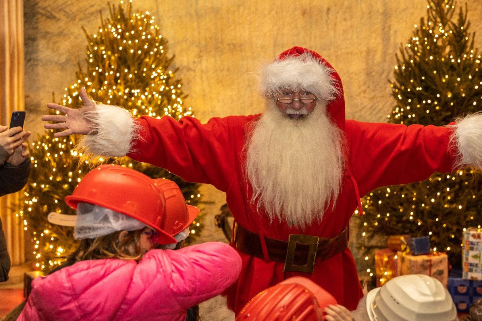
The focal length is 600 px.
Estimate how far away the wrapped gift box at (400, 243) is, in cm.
509.4
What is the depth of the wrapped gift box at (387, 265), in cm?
515.2
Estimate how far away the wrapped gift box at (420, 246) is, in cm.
484.4
